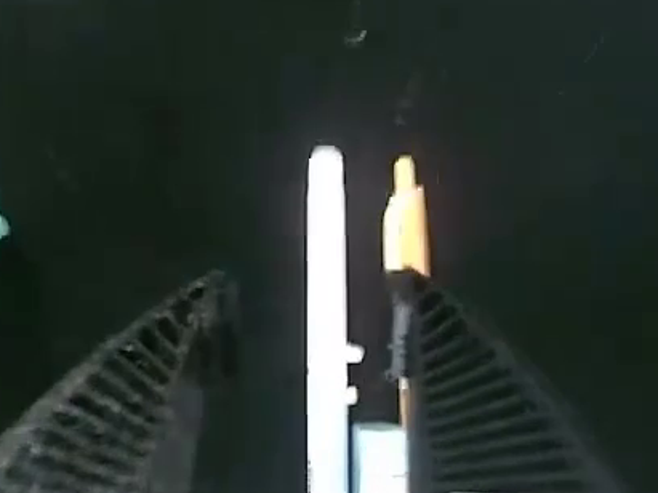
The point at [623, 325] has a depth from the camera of 26.1 cm.
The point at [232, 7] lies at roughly 26.7 cm from the camera.
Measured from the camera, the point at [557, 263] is 26.2 cm away.
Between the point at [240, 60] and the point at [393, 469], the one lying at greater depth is the point at [240, 60].
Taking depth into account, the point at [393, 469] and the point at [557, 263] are 9.4 cm apart.
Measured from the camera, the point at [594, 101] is 27.7 cm away.
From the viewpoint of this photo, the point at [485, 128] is 26.9 cm away.
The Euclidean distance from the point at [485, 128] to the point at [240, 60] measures 9.4 cm.
